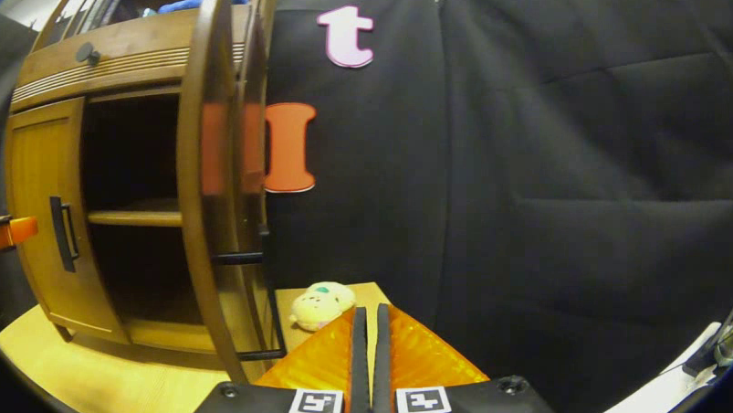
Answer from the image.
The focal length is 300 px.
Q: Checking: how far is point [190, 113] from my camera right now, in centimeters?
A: Point [190, 113] sits about 12.7 cm away.
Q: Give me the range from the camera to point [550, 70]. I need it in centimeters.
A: The camera is 68.3 cm from point [550, 70].
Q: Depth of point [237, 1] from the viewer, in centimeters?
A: The depth is 37.5 cm.
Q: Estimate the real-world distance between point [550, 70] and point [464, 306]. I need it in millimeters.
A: It comes to 982 mm.
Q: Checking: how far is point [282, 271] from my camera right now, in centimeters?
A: Looks like 96.2 cm.
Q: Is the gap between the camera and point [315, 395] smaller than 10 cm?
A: yes
